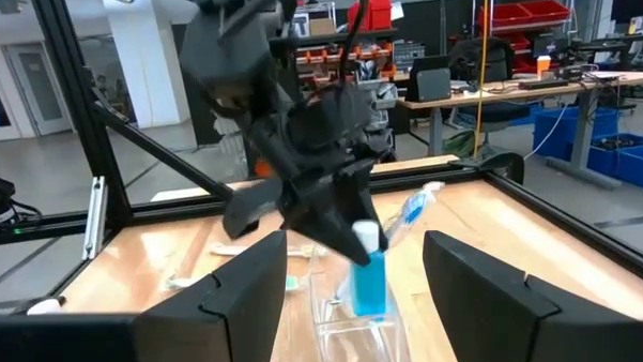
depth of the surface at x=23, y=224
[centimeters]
The camera sees the surface at x=23, y=224 at a depth of 67.1 cm.
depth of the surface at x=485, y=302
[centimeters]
The camera sees the surface at x=485, y=302 at a depth of 7.2 cm.
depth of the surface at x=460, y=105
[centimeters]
The camera sees the surface at x=460, y=105 at a depth of 212.6 cm.
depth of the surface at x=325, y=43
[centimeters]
The camera sees the surface at x=325, y=43 at a depth of 214.0 cm.
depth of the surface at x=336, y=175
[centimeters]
The camera sees the surface at x=336, y=175 at a depth of 31.4 cm.
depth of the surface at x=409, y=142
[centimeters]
The camera sees the surface at x=409, y=142 at a depth of 348.7 cm.
